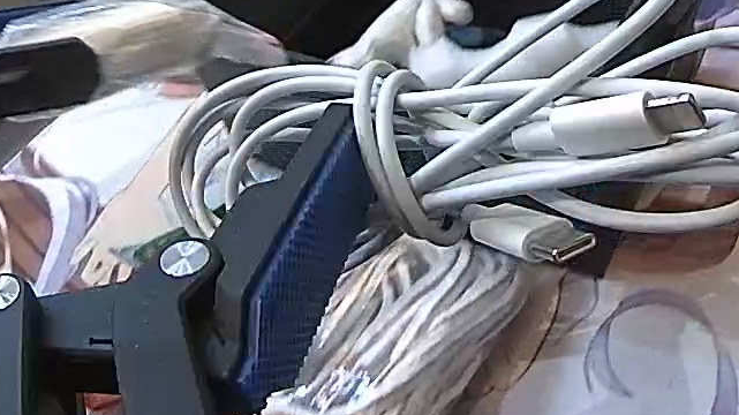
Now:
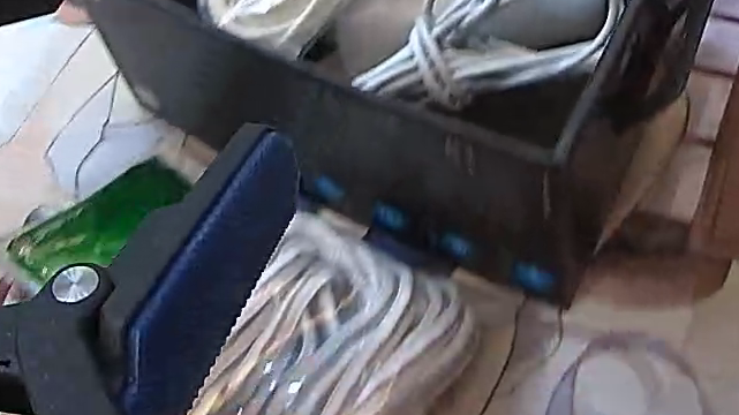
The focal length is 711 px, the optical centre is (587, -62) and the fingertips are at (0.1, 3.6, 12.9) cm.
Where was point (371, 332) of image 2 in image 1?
[437, 287]
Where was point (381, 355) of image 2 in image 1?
[446, 301]
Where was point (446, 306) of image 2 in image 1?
[499, 267]
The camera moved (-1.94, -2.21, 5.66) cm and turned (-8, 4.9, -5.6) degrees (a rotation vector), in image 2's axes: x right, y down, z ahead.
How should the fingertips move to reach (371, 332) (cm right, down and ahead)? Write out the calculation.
Same point in image 1: (437, 287)
Lens distortion: too large to triangulate
Depth ≈ 14.8 cm
Right of the camera ≈ -5.3 cm
Down from the camera ≈ 9.6 cm
Offset = (right, down, depth) − fingertips = (-5.3, 9.6, 14.8) − (0.1, 3.6, 12.9) = (-5.4, 6.0, 1.9) cm
If I closed now, would that point be between the fingertips? no
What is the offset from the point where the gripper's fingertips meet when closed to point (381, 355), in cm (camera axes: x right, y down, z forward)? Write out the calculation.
Same point in image 1: (446, 301)
Lens distortion: too large to triangulate
Depth ≈ 14.4 cm
Right of the camera ≈ -4.9 cm
Down from the camera ≈ 10.0 cm
Offset = (right, down, depth) − fingertips = (-4.9, 10.0, 14.4) − (0.1, 3.6, 12.9) = (-5.0, 6.4, 1.5) cm
If I closed now, would that point be between the fingertips? no
